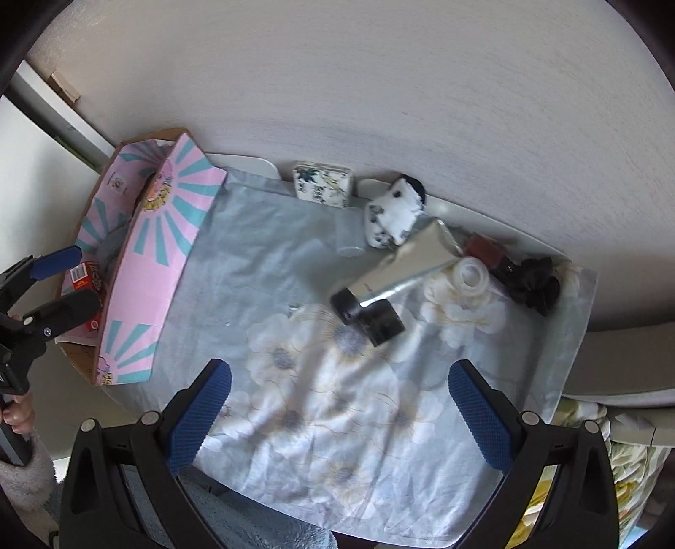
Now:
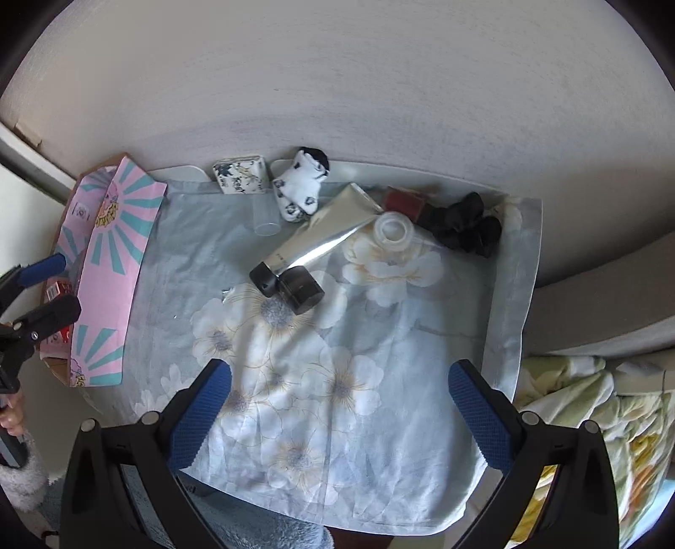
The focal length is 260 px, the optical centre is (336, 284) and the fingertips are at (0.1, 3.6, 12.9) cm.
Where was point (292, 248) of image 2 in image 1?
[380, 281]
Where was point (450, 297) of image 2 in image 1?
[507, 346]
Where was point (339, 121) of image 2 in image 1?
[454, 163]
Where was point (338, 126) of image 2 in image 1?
[451, 167]
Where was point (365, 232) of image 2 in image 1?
[445, 272]
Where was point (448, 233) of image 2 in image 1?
[521, 290]
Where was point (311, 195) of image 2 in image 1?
[406, 228]
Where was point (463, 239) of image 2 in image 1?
[529, 296]
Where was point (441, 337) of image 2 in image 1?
[494, 380]
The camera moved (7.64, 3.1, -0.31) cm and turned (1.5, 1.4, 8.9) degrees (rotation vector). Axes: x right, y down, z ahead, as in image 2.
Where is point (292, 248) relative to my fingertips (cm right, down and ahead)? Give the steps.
Same point in image 1: (380, 281)
Lens distortion: small
With the camera's turn undone = (380, 281) rotated by (-1.5, -1.4, -8.9) degrees = (373, 282)
Shift in x = 373 - 292 = 81 px
Pixels from centre = 373 - 336 = 37 px
Depth = (focal length * move right - pixels from centre * move ahead) / shift = (260 * 7.64 - 37 * (-0.31)) / 81 = (1986.4 - (-11.47)) / 81 = 1997.87 / 81 = 24.7 cm
Right of the camera = (x - centre x) * depth / focal length = (292 - 336) * 24.7 / 260 = -4.2 cm
Down from the camera = (y - centre y) * depth / focal length = (248 - 284) * 24.7 / 260 = -3.4 cm
From the fingertips = (right, down, depth) - fingertips = (-4.2, -3.4, 24.7) - (0.1, 3.6, 12.9) = (-4.3, -7.0, 11.8) cm
Between the fingers? no
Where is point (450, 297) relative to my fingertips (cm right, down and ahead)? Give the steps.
Same point in image 1: (507, 346)
Lens distortion: too large to triangulate
Depth by eye ≈ 23.7 cm
Right of the camera ≈ 11.2 cm
Down from the camera ≈ 1.3 cm
From the fingertips = (right, down, depth) - fingertips = (11.2, 1.3, 23.7) - (0.1, 3.6, 12.9) = (11.1, -2.3, 10.8) cm
Between the fingers? no
